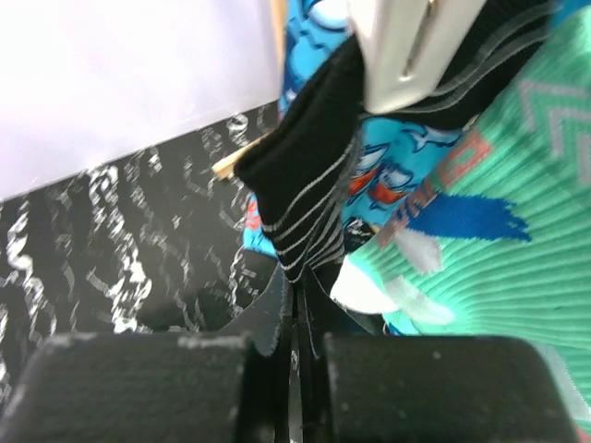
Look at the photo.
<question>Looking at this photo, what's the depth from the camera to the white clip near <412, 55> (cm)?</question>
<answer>7.5 cm</answer>
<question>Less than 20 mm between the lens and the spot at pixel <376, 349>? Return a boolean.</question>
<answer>false</answer>
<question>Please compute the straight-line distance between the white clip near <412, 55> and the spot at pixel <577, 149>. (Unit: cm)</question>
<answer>4.1 cm</answer>
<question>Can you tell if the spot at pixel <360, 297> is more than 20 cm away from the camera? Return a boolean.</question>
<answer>true</answer>
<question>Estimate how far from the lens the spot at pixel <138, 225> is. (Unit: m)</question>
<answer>0.501 m</answer>
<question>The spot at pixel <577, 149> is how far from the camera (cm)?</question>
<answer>7.7 cm</answer>
